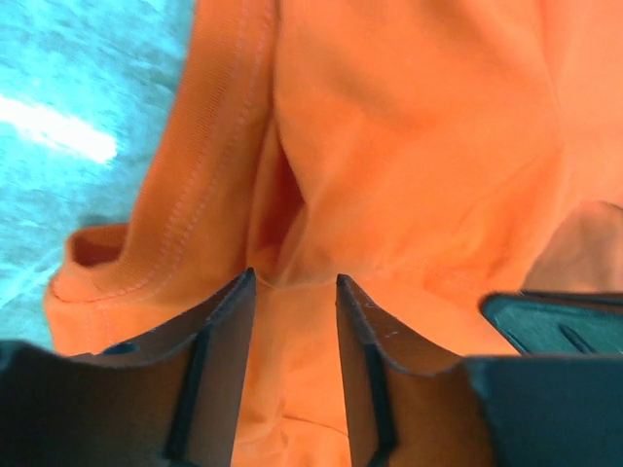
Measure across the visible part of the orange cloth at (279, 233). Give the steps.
Actual size ≈ 22.4 cm
Opposite edges: (74, 233), (551, 233)
Apparent size = 551 - 74 = 477 px
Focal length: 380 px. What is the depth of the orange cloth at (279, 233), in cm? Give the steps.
Distance from the camera = focal length · actual size / apparent size = 380 · 22.4 / 477 = 17.8 cm
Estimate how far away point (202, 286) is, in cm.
16.8
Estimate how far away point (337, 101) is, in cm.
14.6
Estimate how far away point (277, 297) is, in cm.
18.3
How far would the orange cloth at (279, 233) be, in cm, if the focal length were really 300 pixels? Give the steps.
Distance from the camera = focal length · actual size / apparent size = 300 · 22.4 / 477 = 14.1 cm
